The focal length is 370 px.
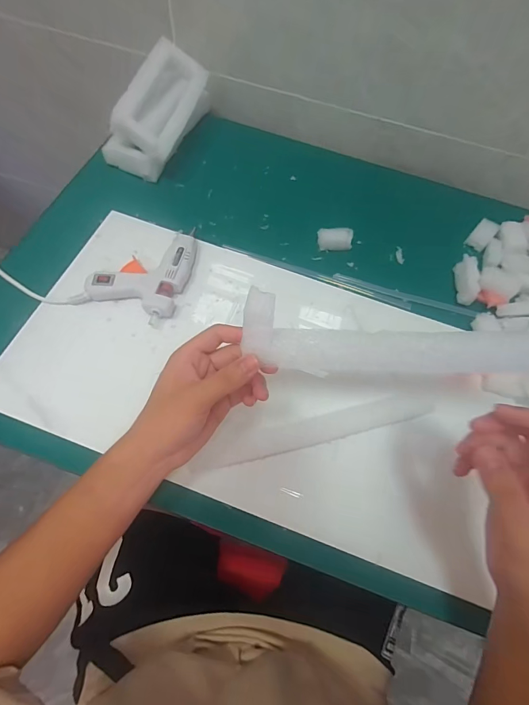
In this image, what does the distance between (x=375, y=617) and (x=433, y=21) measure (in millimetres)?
855

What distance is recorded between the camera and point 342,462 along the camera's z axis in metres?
0.401

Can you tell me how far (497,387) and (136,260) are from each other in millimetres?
472

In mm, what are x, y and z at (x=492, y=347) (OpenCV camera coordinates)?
(282, -7, 462)

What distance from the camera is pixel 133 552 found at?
1.640ft

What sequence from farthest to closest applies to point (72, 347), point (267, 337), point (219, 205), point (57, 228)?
point (219, 205)
point (57, 228)
point (72, 347)
point (267, 337)

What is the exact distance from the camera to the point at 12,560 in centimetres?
29.3

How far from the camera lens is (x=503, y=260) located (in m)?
0.523

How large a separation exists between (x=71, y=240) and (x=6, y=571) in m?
0.389

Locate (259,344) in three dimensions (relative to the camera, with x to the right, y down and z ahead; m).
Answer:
(-0.004, -0.006, 0.289)

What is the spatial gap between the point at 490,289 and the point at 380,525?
0.336m

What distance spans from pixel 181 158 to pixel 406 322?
16.92 inches

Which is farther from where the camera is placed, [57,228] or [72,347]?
[57,228]

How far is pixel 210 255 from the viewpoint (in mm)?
503

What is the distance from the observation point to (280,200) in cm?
57.4

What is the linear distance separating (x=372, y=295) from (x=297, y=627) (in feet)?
1.431

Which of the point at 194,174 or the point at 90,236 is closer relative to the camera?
the point at 90,236

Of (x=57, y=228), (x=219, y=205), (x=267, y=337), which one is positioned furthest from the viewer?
(x=219, y=205)

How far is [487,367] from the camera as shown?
45.2 cm

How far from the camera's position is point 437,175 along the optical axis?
2.057 ft

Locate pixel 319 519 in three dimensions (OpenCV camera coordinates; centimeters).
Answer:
(5.6, 16.9, 37.8)

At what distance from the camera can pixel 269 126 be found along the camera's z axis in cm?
64.2
